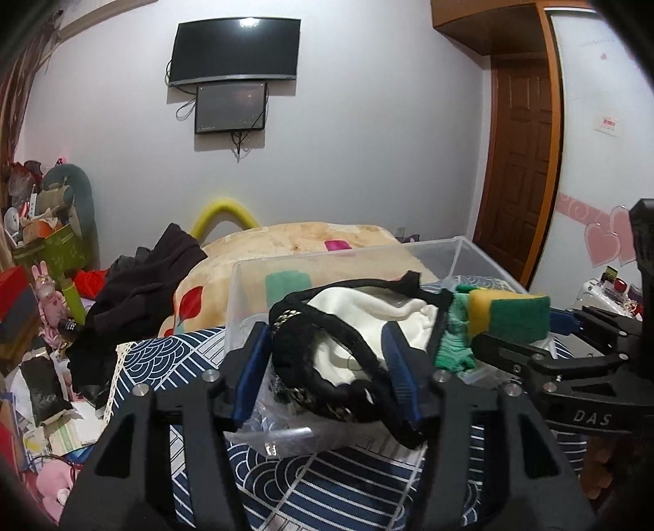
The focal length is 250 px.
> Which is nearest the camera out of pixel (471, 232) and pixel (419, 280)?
Pixel (419, 280)
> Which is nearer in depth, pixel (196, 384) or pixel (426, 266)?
Pixel (196, 384)
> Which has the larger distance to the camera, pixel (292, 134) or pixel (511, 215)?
Pixel (511, 215)
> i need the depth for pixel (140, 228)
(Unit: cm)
120cm
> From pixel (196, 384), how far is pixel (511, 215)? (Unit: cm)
222cm
